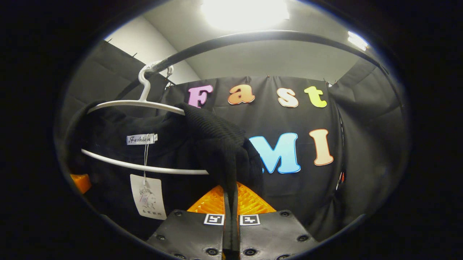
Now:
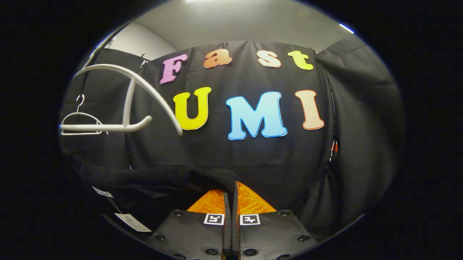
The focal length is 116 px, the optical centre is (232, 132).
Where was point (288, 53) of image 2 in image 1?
[305, 90]
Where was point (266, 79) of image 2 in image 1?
[285, 120]
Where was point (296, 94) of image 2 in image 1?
[311, 133]
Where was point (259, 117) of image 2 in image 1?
[276, 156]
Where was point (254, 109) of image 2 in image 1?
[272, 148]
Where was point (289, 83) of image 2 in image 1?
[304, 123]
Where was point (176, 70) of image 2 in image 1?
[202, 101]
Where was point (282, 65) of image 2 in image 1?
[299, 104]
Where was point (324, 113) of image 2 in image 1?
[334, 149]
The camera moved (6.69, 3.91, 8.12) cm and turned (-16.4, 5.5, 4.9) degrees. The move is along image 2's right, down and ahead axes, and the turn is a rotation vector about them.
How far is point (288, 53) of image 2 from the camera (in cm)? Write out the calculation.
In image 1: (305, 90)
Lens distortion: too large to triangulate
Depth by eye ≈ 65.4 cm
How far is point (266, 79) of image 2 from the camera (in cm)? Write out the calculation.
In image 1: (285, 120)
Lens distortion: too large to triangulate
Depth by eye ≈ 65.8 cm
